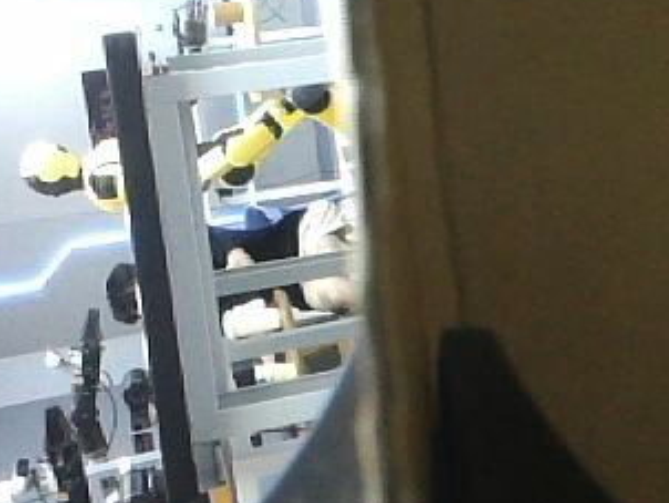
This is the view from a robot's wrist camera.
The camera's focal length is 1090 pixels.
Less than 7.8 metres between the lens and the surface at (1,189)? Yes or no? Yes.
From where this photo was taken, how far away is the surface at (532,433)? About 0.09 metres.
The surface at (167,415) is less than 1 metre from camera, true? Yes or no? No.
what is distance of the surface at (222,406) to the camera About 1.92 metres.
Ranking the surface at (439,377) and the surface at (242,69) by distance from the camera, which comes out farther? The surface at (242,69).
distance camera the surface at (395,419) About 0.10 metres.
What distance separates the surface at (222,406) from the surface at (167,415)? About 0.10 metres.
